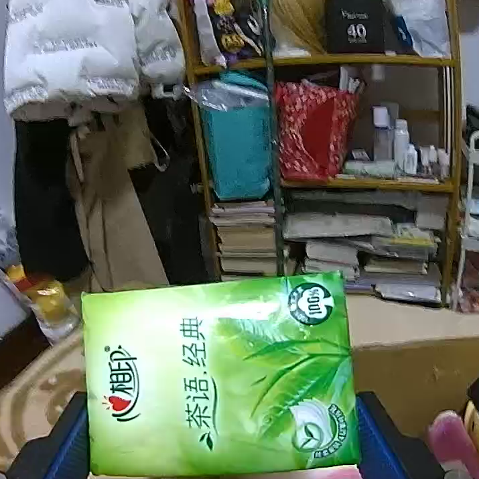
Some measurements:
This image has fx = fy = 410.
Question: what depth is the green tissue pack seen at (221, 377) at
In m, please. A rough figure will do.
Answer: Estimated at 0.10 metres.

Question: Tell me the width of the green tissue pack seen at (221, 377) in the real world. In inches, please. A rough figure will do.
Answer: Best guess: 2 inches.

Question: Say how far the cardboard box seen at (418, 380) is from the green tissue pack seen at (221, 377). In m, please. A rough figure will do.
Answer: The distance is about 0.22 metres.

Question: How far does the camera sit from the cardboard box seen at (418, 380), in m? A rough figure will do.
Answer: That's 0.27 metres.

